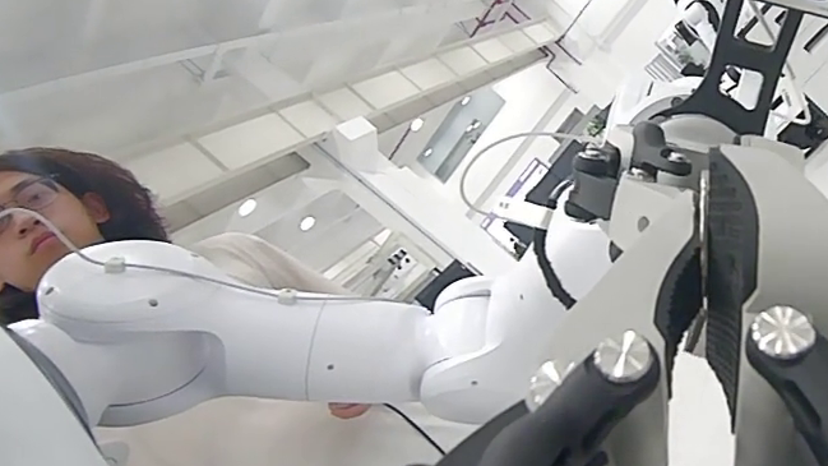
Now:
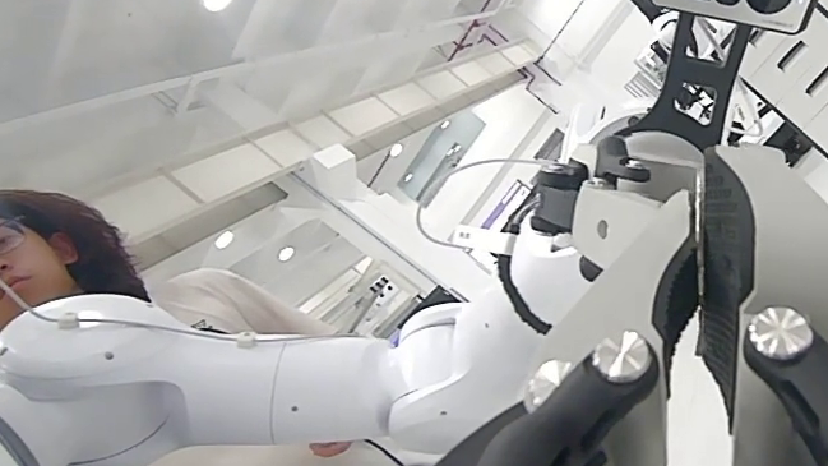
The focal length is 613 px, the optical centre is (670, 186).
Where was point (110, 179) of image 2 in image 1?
[137, 144]
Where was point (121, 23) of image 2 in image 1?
out of view
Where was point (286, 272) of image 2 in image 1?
[307, 241]
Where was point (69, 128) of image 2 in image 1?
[98, 93]
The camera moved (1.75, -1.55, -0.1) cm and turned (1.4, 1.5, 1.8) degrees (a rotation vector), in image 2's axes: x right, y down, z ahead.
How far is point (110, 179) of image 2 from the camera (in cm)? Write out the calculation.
Same point in image 1: (137, 144)
Lens distortion: too large to triangulate
Estimated depth ≈ 370.9 cm
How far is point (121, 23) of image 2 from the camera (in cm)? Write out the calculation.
Same point in image 1: out of view, so can't triangulate
Estimated depth ≈ 310.8 cm
